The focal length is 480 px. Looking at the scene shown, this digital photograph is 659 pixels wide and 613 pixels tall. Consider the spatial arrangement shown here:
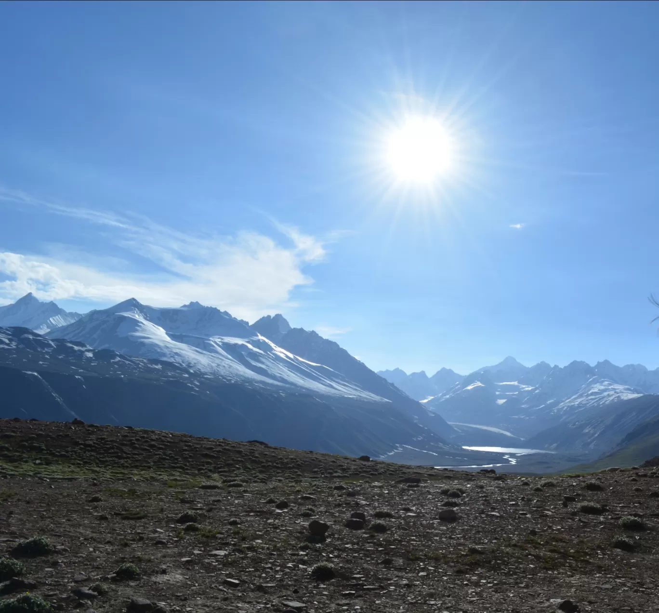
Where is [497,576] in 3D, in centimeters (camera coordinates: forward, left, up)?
(1664, -586, -941)

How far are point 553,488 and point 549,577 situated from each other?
66.9 ft

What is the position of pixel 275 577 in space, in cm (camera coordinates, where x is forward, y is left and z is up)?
(1591, 181, -903)

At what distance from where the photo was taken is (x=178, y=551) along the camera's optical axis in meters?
18.0

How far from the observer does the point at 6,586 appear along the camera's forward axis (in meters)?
13.3

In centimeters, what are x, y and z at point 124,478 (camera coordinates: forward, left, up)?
(3872, 1666, -1395)

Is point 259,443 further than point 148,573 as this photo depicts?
Yes

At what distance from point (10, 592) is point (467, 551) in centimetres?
1575

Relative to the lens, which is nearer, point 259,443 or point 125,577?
point 125,577

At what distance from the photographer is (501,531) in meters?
22.3

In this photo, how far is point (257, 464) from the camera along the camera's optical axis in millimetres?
51000

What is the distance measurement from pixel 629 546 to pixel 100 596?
20.1 m

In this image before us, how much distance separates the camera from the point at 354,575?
16.4 meters

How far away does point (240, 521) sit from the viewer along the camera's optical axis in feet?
76.9

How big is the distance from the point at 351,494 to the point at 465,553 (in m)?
15.6

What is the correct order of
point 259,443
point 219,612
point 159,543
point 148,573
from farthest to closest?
1. point 259,443
2. point 159,543
3. point 148,573
4. point 219,612

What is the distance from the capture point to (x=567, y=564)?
17.9m

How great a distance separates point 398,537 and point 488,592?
6.54m

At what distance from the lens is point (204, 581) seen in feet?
49.4

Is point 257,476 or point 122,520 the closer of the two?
point 122,520

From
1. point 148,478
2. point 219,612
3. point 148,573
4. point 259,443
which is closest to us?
point 219,612

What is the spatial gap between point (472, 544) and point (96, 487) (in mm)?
25840

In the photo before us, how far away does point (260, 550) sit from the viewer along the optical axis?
733 inches
